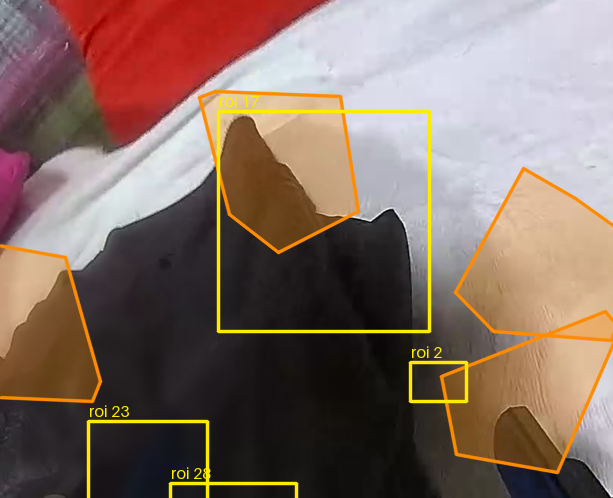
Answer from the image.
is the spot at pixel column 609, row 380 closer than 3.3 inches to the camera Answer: no
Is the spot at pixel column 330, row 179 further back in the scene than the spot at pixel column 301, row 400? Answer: yes
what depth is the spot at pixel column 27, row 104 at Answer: 32.4 inches
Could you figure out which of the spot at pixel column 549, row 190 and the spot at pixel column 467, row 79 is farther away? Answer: the spot at pixel column 467, row 79
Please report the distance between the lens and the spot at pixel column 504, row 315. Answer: 6.8 inches
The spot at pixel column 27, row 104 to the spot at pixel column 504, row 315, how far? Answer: 38.8 inches
